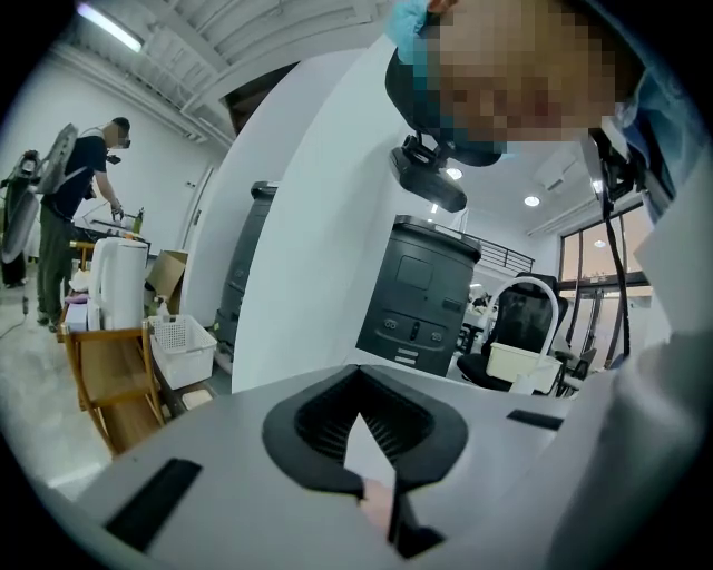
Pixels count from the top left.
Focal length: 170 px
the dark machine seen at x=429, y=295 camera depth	69.6 cm
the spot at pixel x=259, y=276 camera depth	28.1 cm
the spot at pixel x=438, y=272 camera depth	69.6 cm
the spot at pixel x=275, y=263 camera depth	27.5 cm
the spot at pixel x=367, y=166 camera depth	24.8 cm
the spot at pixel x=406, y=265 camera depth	70.5 cm
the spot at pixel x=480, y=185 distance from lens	419.2 cm
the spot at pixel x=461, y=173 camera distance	412.4 cm
